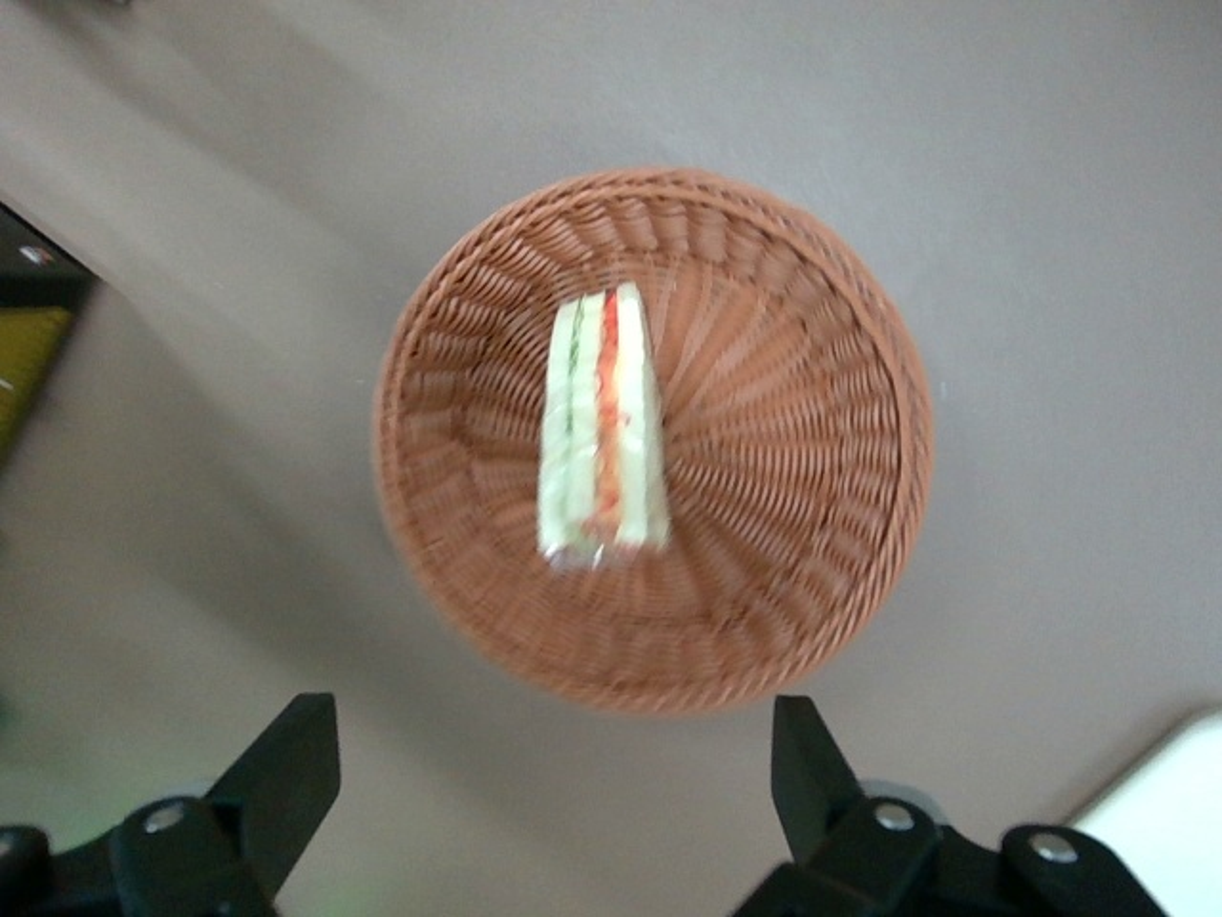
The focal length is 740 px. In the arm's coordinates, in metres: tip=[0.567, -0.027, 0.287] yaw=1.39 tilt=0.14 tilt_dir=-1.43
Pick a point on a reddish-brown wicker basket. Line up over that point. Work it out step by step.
Reddish-brown wicker basket: pixel (802, 574)
Going straight down, the gripper lands at: (636, 509)
Gap right in the picture: about 0.085 m
Gap up in the picture: about -0.062 m
Picture right, in the arm's axes = (cos(yaw), sin(yaw)) = (cos(1.39), sin(1.39)) = (0.180, 0.984)
Picture up, in the arm's axes = (-sin(yaw), cos(yaw)) = (-0.984, 0.180)
Move = gap right * picture right + gap up * picture up = 0.085 * (0.180, 0.984) + (-0.062) * (-0.984, 0.180) = (0.076, 0.072) m
Target = tip + move = (0.567, -0.027) + (0.076, 0.072) = (0.643, 0.045) m
Length of the move = sqrt(0.076^2 + 0.072^2) = 0.105 m
Lined up already (within 0.02 m)? 0.105 >= 0.02, so no
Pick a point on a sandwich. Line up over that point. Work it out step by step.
Sandwich: pixel (604, 430)
Going straight down, the gripper lands at: (636, 509)
Gap right in the picture: about -0.017 m
Gap up in the picture: about 0.030 m
Picture right, in the arm's axes = (cos(yaw), sin(yaw)) = (cos(1.39), sin(1.39)) = (0.180, 0.984)
Picture up, in the arm's axes = (-sin(yaw), cos(yaw)) = (-0.984, 0.180)
Move = gap right * picture right + gap up * picture up = -0.017 * (0.180, 0.984) + 0.030 * (-0.984, 0.180) = (-0.033, -0.011) m
Target = tip + move = (0.567, -0.027) + (-0.033, -0.011) = (0.534, -0.038) m
Length of the move = sqrt((-0.033)^2 + (-0.011)^2) = 0.035 m
Lined up already (within 0.02 m)? 0.035 >= 0.02, so no
